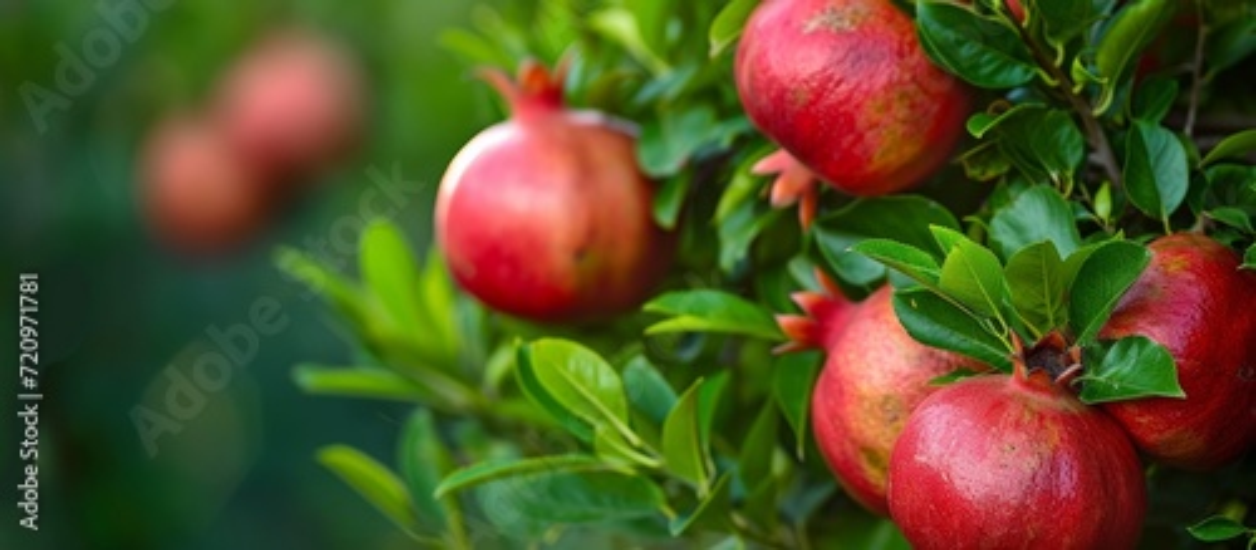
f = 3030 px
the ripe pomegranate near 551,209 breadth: 0.077 metres
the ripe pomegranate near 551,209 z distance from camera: 1.102 metres
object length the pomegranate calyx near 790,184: 0.025 metres
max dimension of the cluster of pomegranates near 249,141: 0.159 metres
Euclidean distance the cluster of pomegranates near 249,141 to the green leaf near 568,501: 0.842 metres
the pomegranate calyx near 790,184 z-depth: 0.993 metres
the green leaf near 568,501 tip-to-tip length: 0.063 metres
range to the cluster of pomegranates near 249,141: 1.842 metres
